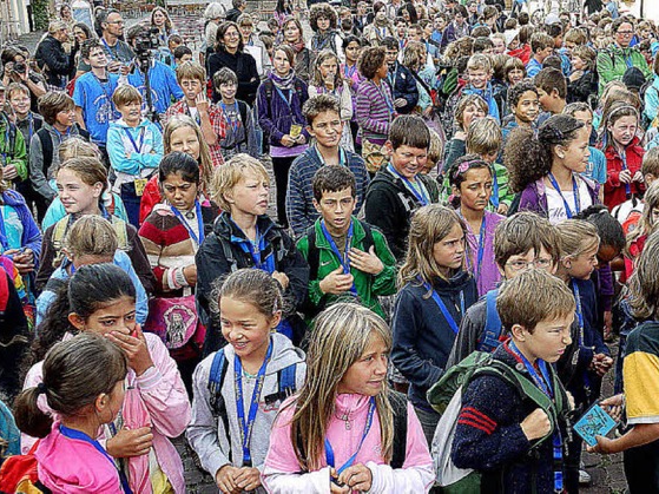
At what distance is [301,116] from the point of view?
9961 mm

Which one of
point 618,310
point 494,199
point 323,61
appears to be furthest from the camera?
point 323,61

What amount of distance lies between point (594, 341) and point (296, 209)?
8.00 ft

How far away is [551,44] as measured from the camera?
12924 mm

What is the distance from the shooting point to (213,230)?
519 cm

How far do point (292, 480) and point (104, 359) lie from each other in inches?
32.6

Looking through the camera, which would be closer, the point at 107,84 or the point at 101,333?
the point at 101,333

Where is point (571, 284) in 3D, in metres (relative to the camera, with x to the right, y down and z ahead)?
(1.27, 0.20, 4.82)

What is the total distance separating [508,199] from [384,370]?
3702mm

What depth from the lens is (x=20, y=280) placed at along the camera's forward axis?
5702mm

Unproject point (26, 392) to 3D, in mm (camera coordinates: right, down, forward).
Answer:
(-1121, 537, 3398)

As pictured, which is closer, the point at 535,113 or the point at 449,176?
the point at 449,176

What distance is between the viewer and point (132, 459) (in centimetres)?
369

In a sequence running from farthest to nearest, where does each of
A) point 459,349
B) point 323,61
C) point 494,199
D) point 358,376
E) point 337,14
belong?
point 337,14
point 323,61
point 494,199
point 459,349
point 358,376

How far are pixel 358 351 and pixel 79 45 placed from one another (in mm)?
13239

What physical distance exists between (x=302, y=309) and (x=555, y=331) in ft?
6.54

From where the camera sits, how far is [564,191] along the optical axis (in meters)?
6.00

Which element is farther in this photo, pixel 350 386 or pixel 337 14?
pixel 337 14

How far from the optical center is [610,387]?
6.74 m

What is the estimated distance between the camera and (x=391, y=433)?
347 centimetres

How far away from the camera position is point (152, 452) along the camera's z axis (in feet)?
13.0

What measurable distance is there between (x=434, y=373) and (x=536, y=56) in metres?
9.44

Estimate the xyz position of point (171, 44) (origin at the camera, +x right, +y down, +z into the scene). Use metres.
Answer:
(-2.67, -3.42, 15.50)
